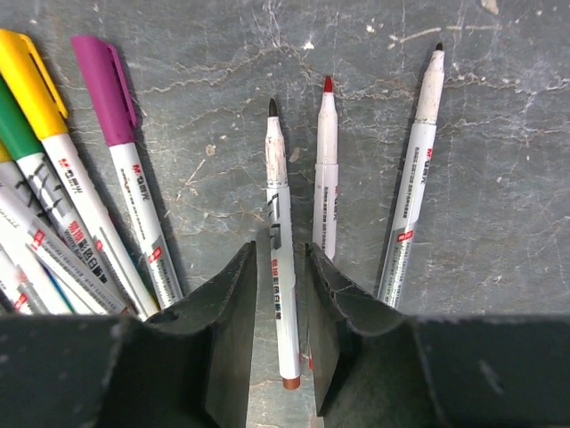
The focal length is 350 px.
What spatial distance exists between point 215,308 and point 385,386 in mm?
46

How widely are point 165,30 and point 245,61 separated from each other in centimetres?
3.4

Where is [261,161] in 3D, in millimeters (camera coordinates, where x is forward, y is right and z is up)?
(152, -10, 23)

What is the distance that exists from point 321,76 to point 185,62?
0.056 metres

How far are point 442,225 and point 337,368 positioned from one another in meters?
0.122

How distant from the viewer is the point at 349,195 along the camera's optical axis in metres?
0.158

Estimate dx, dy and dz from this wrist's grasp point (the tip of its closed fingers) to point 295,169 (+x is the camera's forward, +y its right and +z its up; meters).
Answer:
(0.004, 0.006, 0.037)

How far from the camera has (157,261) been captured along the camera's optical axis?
150 mm

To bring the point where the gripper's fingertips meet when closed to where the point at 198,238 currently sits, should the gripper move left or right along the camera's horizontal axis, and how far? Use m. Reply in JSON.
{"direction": "left", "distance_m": 0.038}

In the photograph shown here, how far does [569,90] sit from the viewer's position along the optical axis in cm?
15.2

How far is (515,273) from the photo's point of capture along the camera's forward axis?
17.1 centimetres

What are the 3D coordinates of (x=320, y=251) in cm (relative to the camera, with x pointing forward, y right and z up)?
(13.2, 1.3, -1.4)

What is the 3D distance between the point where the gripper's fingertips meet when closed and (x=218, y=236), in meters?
0.031

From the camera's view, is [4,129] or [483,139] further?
[483,139]

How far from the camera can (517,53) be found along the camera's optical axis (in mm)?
147

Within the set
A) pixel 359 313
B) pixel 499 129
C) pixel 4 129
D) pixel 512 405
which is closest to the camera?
pixel 512 405

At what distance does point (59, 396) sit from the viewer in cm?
3.0

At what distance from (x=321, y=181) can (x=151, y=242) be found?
76 mm

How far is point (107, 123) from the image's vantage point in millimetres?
136

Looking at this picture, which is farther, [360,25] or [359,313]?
[360,25]

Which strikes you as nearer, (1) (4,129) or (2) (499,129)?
(1) (4,129)

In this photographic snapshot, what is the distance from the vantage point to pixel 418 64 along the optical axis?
0.480 ft

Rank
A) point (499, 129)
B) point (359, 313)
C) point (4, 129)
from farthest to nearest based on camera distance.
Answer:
point (499, 129) → point (4, 129) → point (359, 313)

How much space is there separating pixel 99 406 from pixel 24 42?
0.509 ft

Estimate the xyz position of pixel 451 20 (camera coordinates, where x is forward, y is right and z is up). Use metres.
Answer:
(0.143, 0.069, 0.081)

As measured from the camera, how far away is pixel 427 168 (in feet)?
0.484

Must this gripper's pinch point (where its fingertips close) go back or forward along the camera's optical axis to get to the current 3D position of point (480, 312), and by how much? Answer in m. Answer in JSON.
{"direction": "forward", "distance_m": 0.025}
